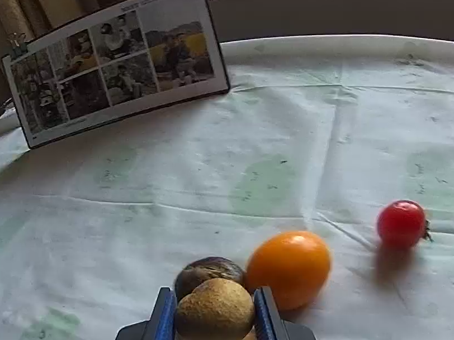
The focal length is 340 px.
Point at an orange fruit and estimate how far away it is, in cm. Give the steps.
Location: (291, 263)
Edge pixels: (258, 246), (321, 287)
Size in the image = √((321 - 258)² + (287 - 246)²) = 75 px
True size ≈ 3.7 cm
Depth = focal length × true size / size in the image = 340 × 3.7 / 75 = 16.8 cm
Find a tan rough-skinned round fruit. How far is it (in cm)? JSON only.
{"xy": [213, 319], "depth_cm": 10.7}
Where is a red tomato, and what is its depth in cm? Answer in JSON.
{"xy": [402, 225], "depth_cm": 16.5}
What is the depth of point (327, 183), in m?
0.231
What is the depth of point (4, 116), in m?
0.543
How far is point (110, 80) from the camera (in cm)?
38.9
